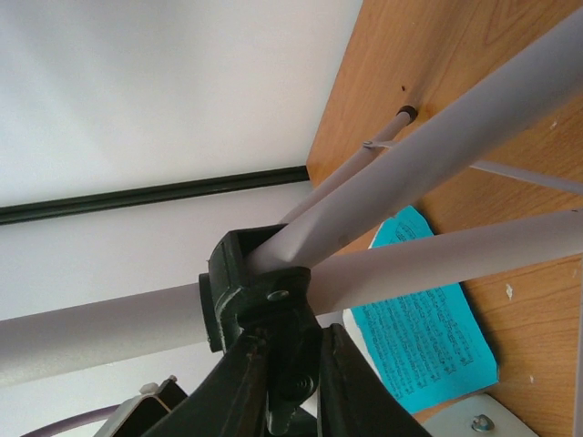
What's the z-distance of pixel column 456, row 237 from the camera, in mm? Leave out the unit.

132

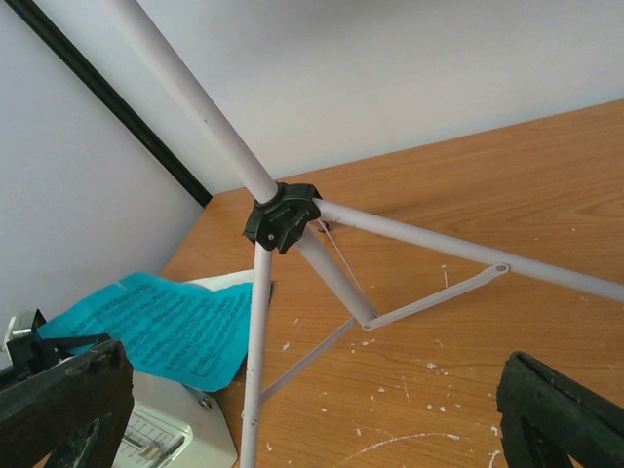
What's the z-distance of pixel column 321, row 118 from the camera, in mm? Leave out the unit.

684

